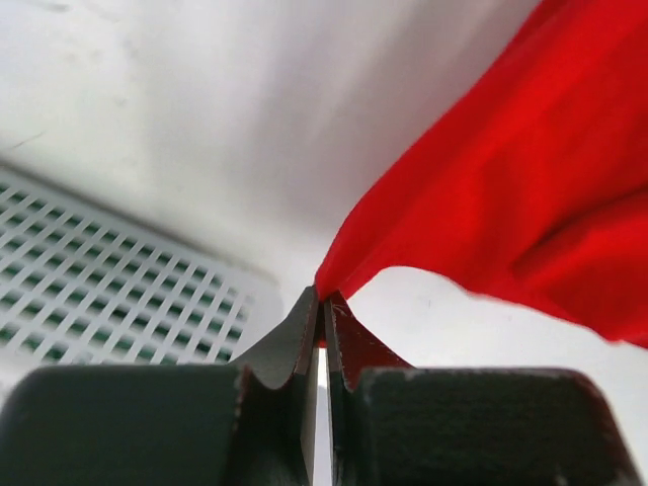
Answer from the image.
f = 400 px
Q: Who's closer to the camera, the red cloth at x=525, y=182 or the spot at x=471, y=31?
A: spot at x=471, y=31
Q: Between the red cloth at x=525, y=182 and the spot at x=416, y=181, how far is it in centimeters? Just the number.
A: 4.1
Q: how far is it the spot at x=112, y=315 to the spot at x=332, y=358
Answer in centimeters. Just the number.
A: 14.2
